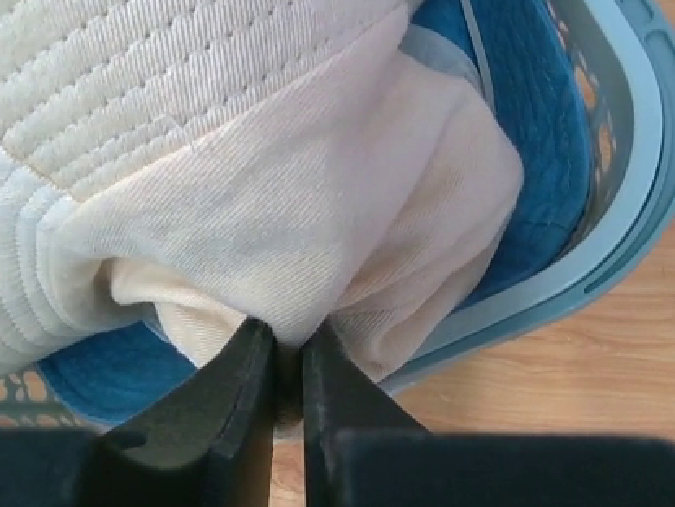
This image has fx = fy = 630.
Pixel (633, 229) or pixel (644, 324), farther from camera?
A: pixel (644, 324) B: pixel (633, 229)
A
Pixel (379, 21) or pixel (635, 218), farther from camera?
A: pixel (379, 21) B: pixel (635, 218)
B
Pixel (161, 28) or pixel (672, 181), farther from camera?
A: pixel (672, 181) B: pixel (161, 28)
A
How far back from the lens is pixel (612, 416)?
A: 5.1 centimetres B: 31.2 centimetres C: 9.3 centimetres D: 17.0 centimetres
B
